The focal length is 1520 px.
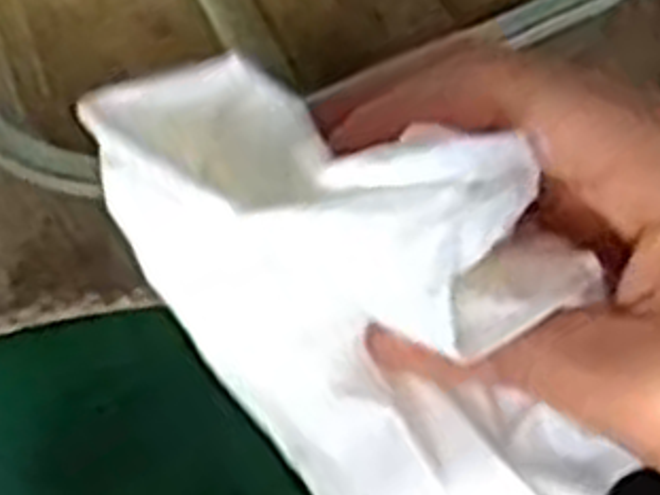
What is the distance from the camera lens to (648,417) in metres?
0.26

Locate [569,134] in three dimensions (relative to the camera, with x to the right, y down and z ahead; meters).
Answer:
(0.040, -0.019, 0.253)

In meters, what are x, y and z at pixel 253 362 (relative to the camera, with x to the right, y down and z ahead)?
(-0.014, 0.021, 0.274)

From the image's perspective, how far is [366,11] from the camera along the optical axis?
0.44 metres

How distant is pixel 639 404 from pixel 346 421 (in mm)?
53

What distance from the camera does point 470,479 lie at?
275 millimetres

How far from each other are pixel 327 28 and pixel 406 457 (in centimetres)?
19.3

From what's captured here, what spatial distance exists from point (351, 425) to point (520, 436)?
0.107 feet

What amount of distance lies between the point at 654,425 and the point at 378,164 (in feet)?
0.22

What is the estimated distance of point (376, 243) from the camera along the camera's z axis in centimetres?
24.4

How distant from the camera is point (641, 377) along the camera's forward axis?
25.9cm

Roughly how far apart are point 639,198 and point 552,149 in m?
0.02

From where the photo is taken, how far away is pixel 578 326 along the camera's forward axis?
26.3cm

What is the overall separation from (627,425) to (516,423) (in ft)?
0.09

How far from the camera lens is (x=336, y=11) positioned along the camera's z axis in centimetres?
44.0

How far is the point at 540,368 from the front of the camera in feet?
0.87

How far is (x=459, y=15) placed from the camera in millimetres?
440

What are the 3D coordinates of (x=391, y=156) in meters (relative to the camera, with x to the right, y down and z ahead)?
(0.010, -0.015, 0.243)
